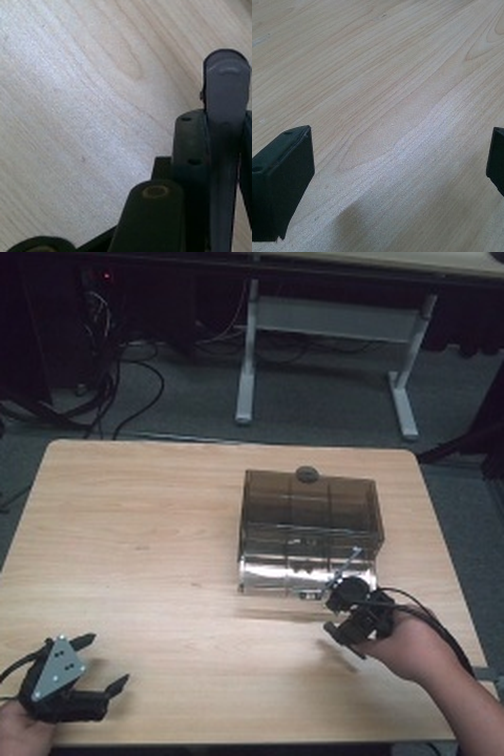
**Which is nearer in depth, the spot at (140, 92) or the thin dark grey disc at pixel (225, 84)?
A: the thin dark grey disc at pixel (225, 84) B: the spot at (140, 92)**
A: the thin dark grey disc at pixel (225, 84)

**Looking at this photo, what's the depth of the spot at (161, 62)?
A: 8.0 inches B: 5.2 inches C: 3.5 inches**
B: 5.2 inches

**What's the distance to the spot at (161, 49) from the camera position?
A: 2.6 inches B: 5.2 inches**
B: 5.2 inches

